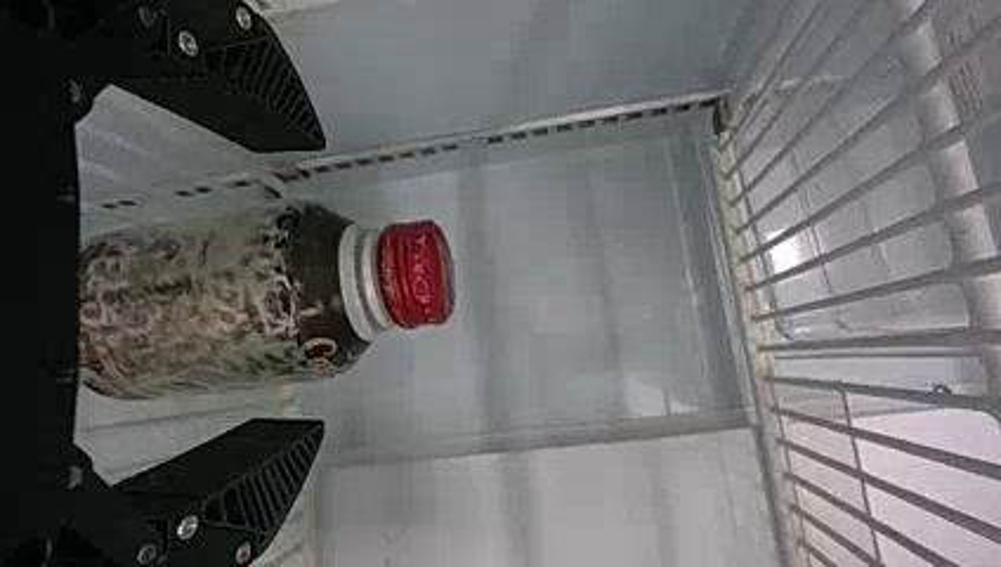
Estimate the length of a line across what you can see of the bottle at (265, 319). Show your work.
Physical size ~ 5.9 cm
Opposite edges: (253, 209), (272, 383)
Size in pixels = sqrt((272 - 253)**2 + (383 - 209)**2) = 175 px
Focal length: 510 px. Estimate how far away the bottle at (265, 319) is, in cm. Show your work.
Depth = focal length * physical size / size in pixels = 510 * 5.9 / 175 = 17.2 cm
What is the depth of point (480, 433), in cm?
32.2
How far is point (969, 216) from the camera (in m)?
0.13
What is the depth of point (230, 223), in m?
0.17
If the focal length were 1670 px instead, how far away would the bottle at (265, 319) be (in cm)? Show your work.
Depth = focal length * physical size / size in pixels = 1670 * 5.9 / 175 = 56.3 cm
